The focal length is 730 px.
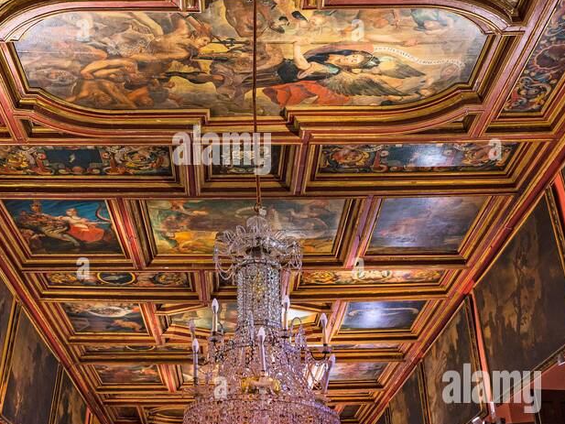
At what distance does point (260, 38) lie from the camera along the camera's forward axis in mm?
8335

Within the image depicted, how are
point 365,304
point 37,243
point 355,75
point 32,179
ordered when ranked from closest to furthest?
1. point 355,75
2. point 32,179
3. point 37,243
4. point 365,304

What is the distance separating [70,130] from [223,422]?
419 centimetres

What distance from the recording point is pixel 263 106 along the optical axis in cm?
961

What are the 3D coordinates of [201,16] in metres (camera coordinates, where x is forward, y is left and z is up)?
(7.99, 0.90, 2.16)

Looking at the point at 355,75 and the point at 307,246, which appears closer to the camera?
the point at 355,75

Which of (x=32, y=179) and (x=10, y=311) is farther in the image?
(x=10, y=311)

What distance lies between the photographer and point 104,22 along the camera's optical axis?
26.1ft

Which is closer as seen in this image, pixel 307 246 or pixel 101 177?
pixel 101 177

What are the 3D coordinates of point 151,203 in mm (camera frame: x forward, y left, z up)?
(11722, 2133, 135)

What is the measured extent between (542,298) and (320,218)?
3.57 meters

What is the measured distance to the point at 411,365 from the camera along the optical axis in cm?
1875

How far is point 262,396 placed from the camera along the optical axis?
28.5 feet

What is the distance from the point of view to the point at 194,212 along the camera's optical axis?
12025mm

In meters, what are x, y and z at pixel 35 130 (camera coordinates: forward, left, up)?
(9.56, 3.33, 1.10)

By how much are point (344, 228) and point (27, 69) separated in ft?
19.7

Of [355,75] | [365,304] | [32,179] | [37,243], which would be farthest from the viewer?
[365,304]

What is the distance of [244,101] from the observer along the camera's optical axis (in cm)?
950

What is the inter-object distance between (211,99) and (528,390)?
19.8 ft

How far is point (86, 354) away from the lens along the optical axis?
17.9 m

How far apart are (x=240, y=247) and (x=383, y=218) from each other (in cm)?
373

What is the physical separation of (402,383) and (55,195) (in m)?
12.3

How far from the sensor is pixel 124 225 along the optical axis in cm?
1208
